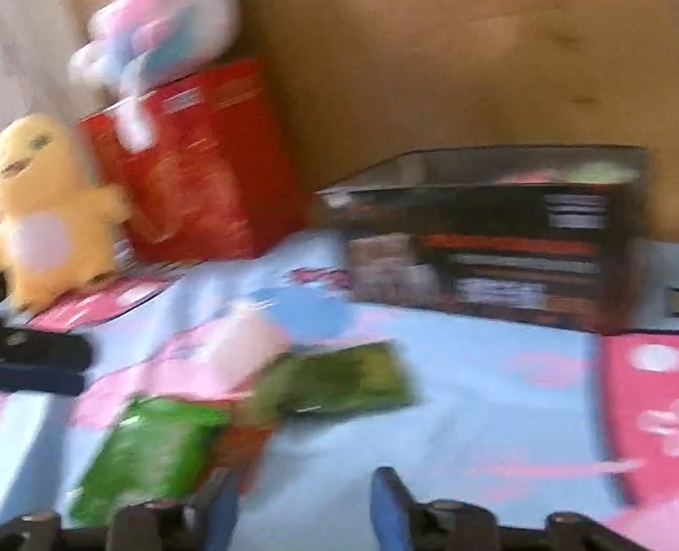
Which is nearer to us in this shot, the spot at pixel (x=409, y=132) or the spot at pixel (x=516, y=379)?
spot at pixel (x=516, y=379)
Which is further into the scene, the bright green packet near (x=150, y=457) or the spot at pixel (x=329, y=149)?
spot at pixel (x=329, y=149)
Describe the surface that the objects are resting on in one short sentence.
The objects rest on a light blue cloth with pink patterns.
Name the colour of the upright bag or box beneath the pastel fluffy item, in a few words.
Red with gold-toned markings
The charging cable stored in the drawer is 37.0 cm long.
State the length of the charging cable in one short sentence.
The charging cable is 37.0 cm long.
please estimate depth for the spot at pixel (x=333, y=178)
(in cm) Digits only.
58.6
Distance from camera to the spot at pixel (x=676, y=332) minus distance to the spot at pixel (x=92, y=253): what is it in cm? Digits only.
-31.1
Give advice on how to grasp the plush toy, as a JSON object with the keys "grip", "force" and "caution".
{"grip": "close the jaws around the middle of the body", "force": "gentle to moderate", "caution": "the soft body will squash, so check the hold before lifting"}
